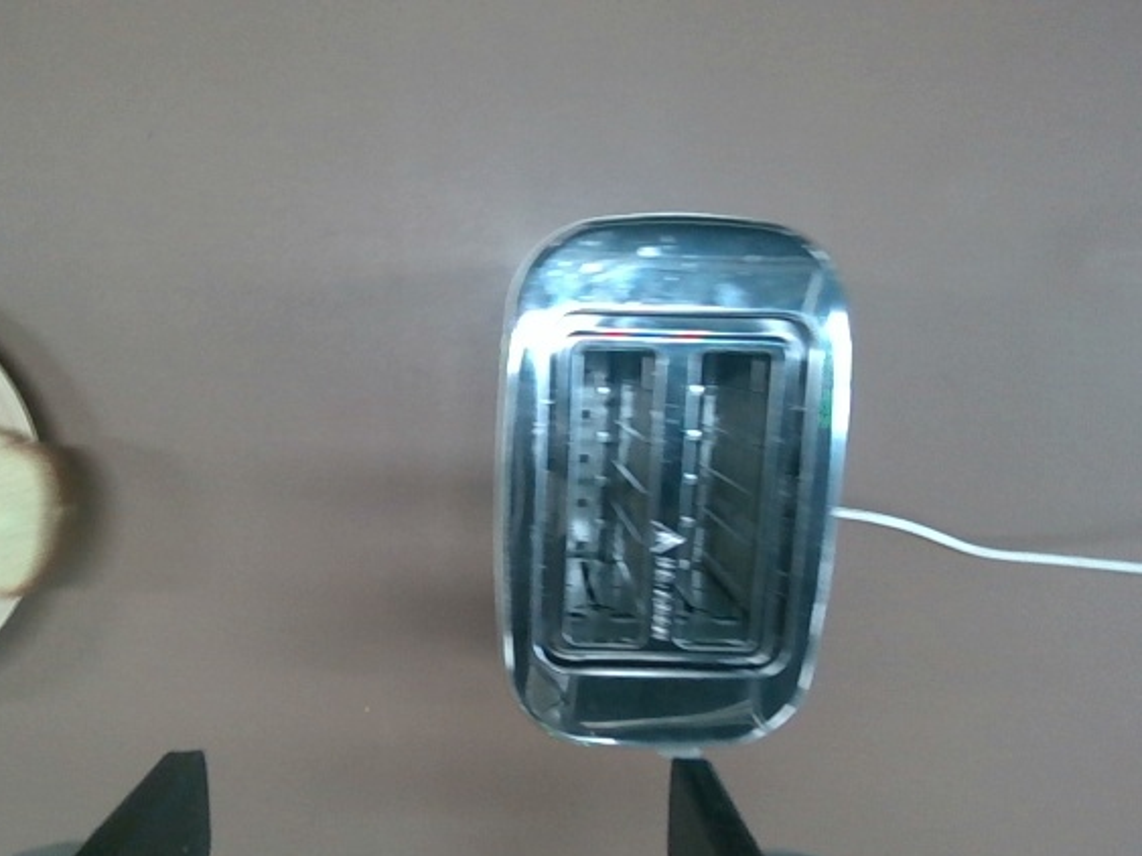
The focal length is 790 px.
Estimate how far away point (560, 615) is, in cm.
37.4
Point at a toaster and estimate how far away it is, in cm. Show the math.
Pixel: (672, 538)
Edge pixels: (649, 215), (823, 617)
Span in pixels = √((823 - 649)² + (617 - 215)²) = 438 px
Actual span ≈ 20.4 cm
Distance = focal length · actual span / span in pixels = 790 · 20.4 / 438 = 36.8 cm
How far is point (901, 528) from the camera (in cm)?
54.2
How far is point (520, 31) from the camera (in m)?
0.493
